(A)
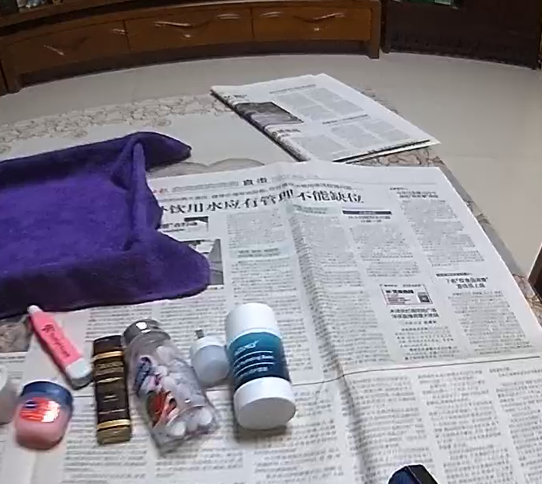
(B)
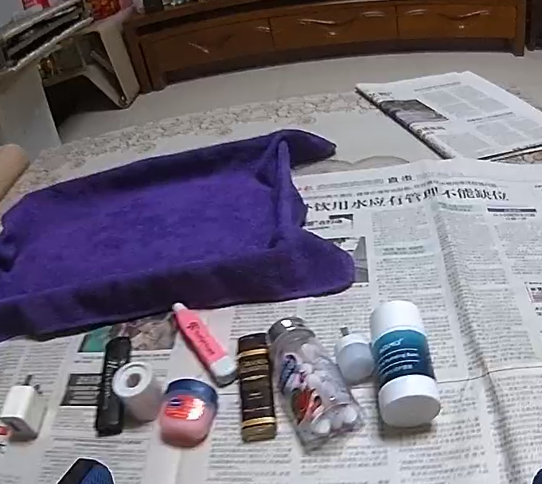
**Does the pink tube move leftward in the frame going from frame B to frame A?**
yes

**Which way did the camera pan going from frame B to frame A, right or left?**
right

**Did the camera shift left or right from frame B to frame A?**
right

